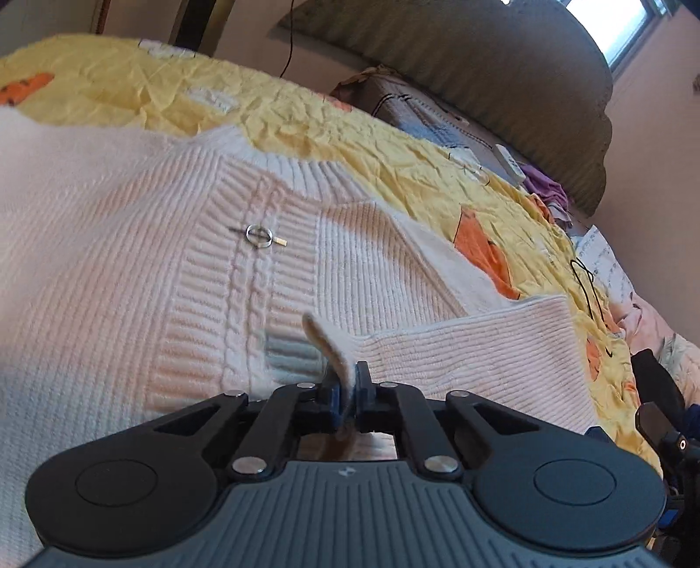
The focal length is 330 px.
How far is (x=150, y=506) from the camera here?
42 millimetres

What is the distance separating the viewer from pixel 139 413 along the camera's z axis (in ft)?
0.347

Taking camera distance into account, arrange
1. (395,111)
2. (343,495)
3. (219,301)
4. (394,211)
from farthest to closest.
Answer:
1. (395,111)
2. (394,211)
3. (219,301)
4. (343,495)

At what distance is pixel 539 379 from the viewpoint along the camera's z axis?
0.217 m

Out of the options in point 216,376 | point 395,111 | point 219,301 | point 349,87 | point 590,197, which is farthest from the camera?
point 590,197

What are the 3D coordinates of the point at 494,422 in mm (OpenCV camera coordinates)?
(41, 36, 78)

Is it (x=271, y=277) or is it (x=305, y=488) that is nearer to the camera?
(x=305, y=488)

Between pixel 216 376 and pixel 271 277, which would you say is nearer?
pixel 216 376

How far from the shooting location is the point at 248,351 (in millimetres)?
149

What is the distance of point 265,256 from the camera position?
19.2 cm

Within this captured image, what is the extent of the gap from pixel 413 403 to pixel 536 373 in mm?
186

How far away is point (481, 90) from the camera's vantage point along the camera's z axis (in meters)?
1.066

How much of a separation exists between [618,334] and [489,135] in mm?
995

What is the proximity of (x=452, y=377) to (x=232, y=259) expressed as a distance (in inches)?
5.80

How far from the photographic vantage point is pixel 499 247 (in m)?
0.389

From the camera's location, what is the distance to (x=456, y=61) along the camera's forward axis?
971 millimetres

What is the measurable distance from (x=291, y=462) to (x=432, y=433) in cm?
3.4

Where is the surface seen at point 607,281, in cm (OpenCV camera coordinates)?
(74.0, -2.8, 70.7)

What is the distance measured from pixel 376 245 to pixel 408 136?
13.69 inches

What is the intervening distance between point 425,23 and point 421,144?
2.630 feet

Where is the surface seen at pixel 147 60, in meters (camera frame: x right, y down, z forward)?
(-0.263, -0.306, 0.291)

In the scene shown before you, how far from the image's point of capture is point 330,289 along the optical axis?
0.660ft

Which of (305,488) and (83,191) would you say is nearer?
(305,488)
